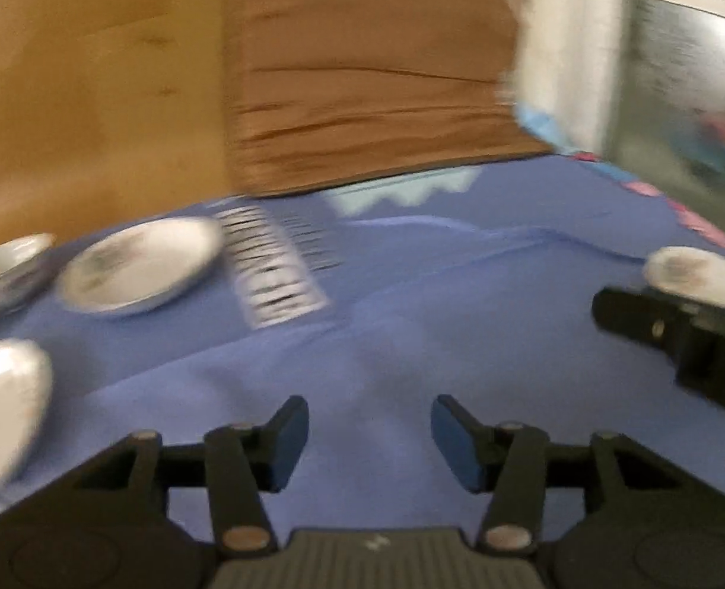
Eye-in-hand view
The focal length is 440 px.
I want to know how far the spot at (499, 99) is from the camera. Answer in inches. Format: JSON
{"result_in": 21}
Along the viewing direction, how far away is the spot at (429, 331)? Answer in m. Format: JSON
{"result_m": 0.23}
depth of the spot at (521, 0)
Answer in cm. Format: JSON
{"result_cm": 47}
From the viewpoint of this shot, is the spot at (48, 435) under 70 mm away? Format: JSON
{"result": false}
